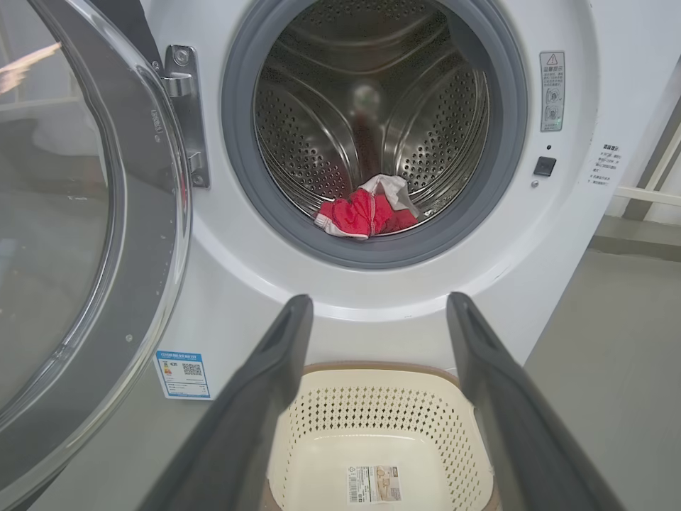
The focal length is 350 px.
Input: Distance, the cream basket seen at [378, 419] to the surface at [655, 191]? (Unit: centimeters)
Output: 167.6 centimeters.
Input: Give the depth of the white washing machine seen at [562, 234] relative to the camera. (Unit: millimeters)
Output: 430 millimeters.
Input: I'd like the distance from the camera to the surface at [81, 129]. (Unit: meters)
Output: 0.260 meters.
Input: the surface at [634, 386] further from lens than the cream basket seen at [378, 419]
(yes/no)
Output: Yes.
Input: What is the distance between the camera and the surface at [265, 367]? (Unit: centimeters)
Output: 8.1 centimeters.
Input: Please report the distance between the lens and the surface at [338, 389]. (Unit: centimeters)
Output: 55.6 centimeters.
